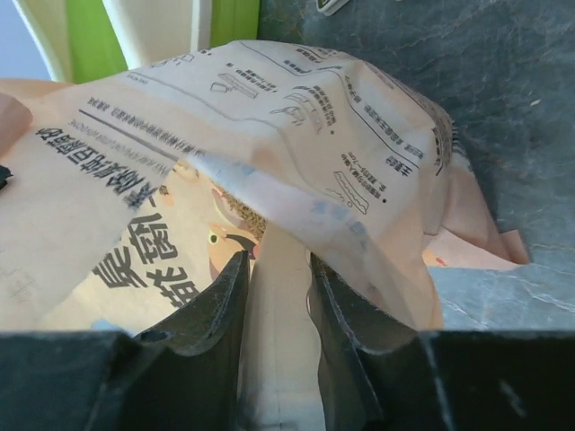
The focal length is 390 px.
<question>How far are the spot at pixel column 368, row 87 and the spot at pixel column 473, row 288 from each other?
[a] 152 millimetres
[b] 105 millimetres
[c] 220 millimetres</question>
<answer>a</answer>
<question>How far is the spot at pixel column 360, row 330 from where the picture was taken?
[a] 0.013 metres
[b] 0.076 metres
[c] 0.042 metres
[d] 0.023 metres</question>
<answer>b</answer>
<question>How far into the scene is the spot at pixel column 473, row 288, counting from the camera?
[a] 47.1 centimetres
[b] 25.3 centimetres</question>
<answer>b</answer>
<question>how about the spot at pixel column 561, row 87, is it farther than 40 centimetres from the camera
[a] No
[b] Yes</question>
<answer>a</answer>
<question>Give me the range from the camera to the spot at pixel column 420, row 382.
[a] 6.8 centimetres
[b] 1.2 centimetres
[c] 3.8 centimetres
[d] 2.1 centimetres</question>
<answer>c</answer>
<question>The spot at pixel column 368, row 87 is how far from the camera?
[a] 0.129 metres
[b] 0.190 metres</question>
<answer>b</answer>
